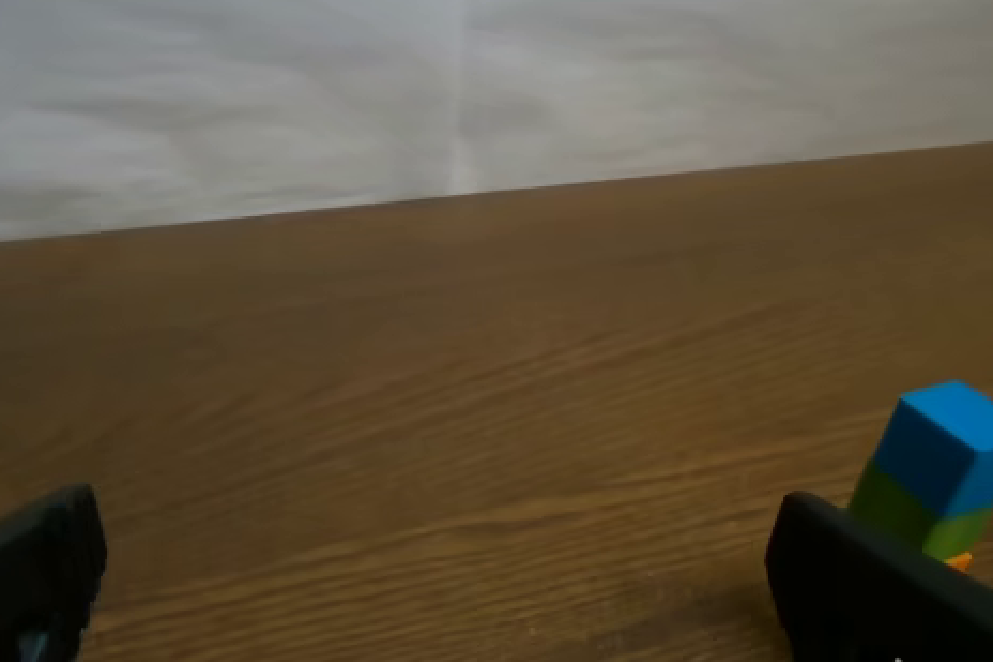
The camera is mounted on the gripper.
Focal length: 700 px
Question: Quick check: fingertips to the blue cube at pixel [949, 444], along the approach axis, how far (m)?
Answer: 0.099m in the pointing direction.

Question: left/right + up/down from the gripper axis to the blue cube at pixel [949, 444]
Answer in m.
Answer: The gripper should go 0.148m to the right and 0.060m down.

